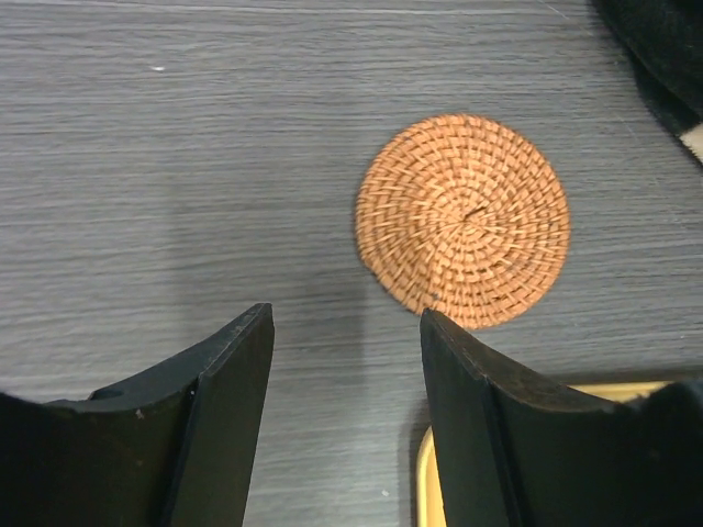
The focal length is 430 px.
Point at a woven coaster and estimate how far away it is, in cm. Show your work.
Position in the image: (462, 211)
Endpoints: (387, 144), (539, 297)
Apparent span = √((539 - 387)² + (297 - 144)²) = 216 px
Real span ≈ 9.7 cm
Depth = focal length · real span / apparent span = 430 · 9.7 / 216 = 19.3 cm
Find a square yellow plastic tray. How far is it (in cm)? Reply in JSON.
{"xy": [431, 507], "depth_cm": 18.3}
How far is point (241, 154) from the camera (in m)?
0.19
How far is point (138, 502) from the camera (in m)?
0.06
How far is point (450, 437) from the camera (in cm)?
10.3
